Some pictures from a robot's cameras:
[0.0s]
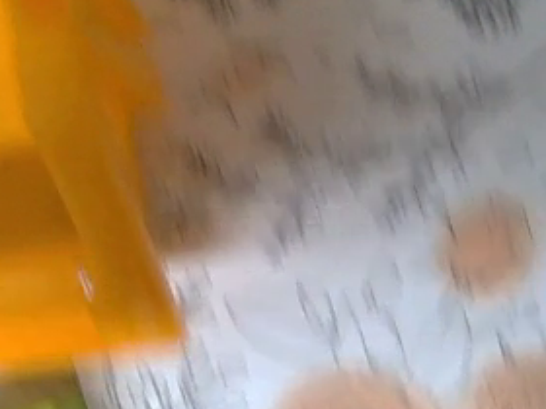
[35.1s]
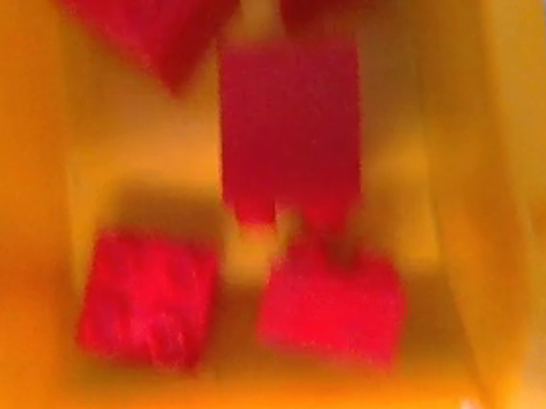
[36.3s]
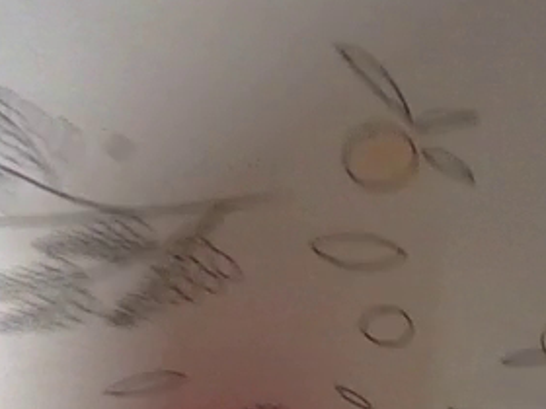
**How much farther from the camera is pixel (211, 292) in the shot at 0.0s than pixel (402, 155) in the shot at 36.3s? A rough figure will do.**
0.08 meters

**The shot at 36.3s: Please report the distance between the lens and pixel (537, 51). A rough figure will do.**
approximately 0.09 meters

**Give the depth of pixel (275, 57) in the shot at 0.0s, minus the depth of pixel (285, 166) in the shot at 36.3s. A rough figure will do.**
0.09 meters

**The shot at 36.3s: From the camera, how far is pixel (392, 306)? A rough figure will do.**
approximately 0.10 meters

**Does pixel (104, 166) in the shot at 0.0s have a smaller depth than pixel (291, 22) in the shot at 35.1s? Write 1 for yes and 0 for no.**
1

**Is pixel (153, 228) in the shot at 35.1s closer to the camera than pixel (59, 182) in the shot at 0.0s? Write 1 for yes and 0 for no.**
0

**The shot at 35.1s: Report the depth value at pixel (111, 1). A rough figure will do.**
approximately 0.17 meters

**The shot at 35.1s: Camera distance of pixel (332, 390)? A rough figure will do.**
approximately 0.17 meters

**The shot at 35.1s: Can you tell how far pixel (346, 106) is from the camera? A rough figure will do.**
approximately 0.17 meters

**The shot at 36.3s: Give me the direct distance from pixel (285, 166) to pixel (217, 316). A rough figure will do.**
approximately 0.02 meters

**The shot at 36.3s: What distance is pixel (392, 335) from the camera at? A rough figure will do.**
approximately 0.10 meters

